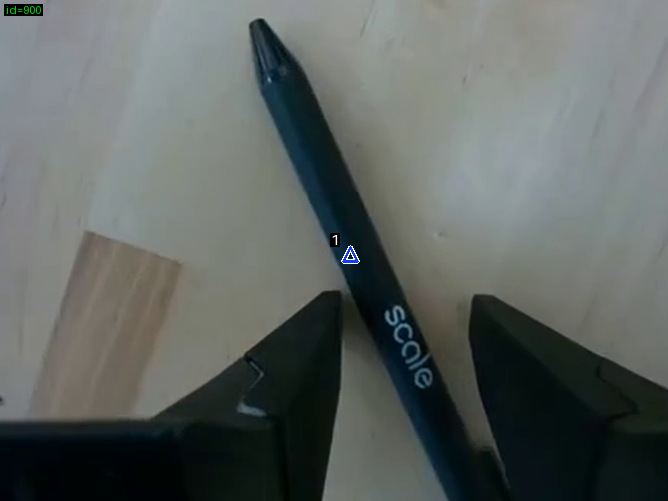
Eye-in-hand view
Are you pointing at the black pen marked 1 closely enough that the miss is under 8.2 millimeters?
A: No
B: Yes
A
